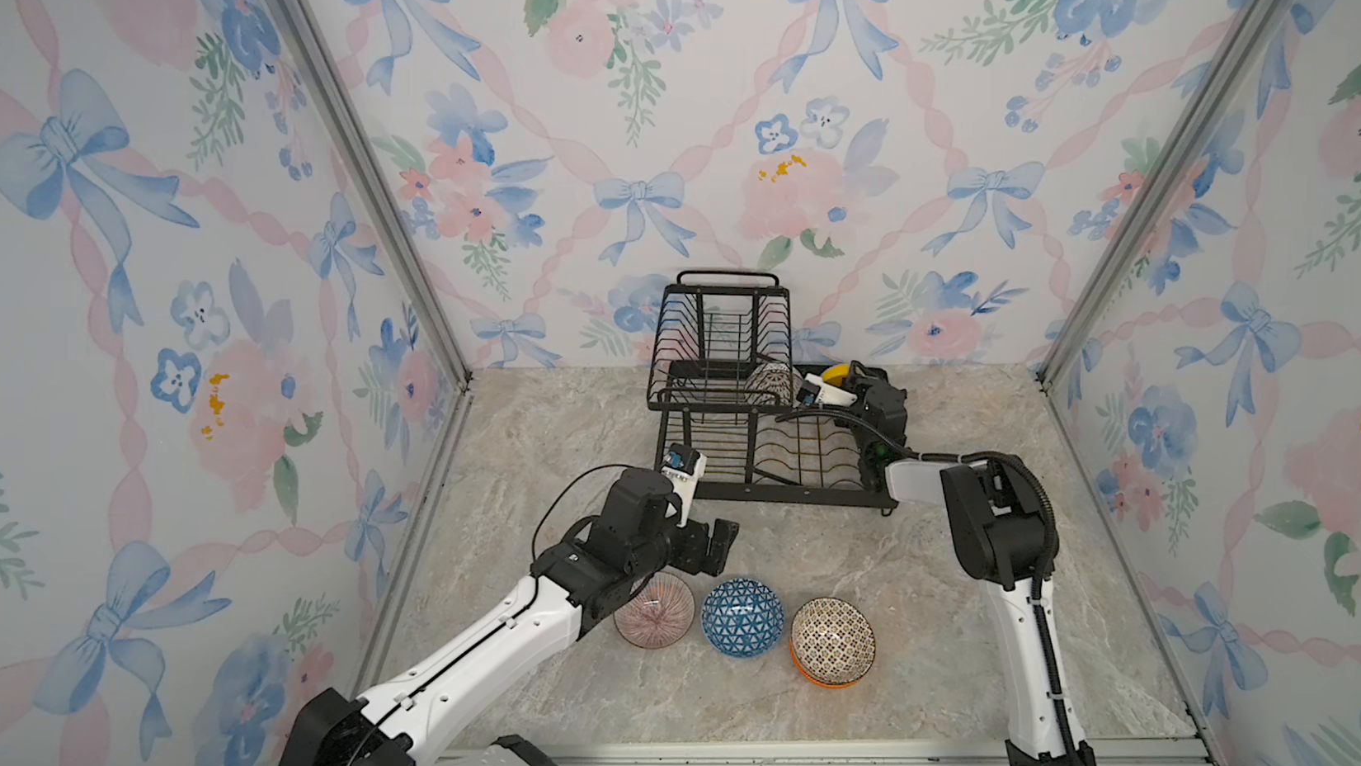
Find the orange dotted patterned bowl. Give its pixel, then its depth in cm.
(832, 641), 86.7 cm
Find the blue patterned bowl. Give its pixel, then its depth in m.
(743, 618), 0.905 m
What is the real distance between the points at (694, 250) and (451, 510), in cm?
60.4
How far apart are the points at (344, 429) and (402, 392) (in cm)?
19.7
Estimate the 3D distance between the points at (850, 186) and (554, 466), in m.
0.68
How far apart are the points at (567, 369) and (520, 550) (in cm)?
41.1
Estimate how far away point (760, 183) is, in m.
0.97
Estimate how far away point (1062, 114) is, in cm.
88.6
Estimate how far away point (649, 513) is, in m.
0.62
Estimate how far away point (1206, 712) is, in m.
0.87
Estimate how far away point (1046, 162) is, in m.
0.94
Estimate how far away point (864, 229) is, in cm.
102.8
